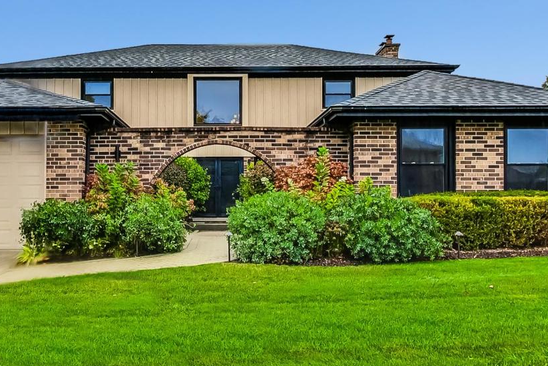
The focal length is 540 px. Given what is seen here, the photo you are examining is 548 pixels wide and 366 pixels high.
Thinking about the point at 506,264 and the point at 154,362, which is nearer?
the point at 154,362

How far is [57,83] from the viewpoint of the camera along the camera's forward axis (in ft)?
49.7

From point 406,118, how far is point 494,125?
1901 millimetres

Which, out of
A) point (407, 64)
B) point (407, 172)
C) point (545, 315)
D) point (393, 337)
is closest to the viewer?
point (393, 337)

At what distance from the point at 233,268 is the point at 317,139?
317 inches

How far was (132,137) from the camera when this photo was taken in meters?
15.1

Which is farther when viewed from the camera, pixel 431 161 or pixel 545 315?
pixel 431 161

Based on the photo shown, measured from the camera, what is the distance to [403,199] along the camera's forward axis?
1045cm

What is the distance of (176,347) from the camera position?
4.57 metres

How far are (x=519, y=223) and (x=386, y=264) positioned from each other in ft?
9.33

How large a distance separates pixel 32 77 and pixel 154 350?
1315 cm

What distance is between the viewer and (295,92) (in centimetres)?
1626

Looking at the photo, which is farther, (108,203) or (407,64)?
(407,64)

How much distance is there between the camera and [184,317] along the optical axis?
18.2 feet

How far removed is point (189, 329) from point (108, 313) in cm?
109

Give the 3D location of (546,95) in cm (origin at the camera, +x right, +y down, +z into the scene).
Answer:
(624, -214, 1400)

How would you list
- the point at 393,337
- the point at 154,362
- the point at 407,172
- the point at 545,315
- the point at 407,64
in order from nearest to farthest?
the point at 154,362
the point at 393,337
the point at 545,315
the point at 407,172
the point at 407,64

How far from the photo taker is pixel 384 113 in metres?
12.5

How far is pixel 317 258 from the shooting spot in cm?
922

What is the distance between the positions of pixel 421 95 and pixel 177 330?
996 cm

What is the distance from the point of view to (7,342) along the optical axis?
454cm

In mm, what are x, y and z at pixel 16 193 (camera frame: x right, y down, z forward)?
(-5333, 259, 10528)

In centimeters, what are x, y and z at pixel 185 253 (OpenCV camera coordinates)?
(-170, 131, 1025)
